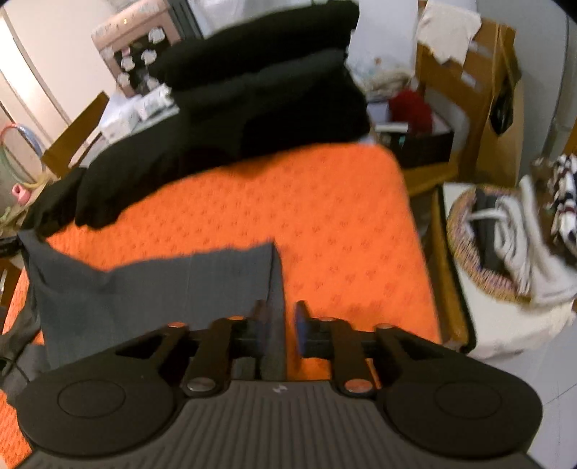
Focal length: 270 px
1. Can you tell how much farther the camera is from pixel (54, 188) than from pixel (155, 139)? [m]
Roughly 0.072 m
2. How far into the scene is pixel (424, 331), counting from the camera? [m]
Roughly 0.179 m
3. What's the camera's distance to pixel (465, 64)? [m]
Roughly 0.536 m
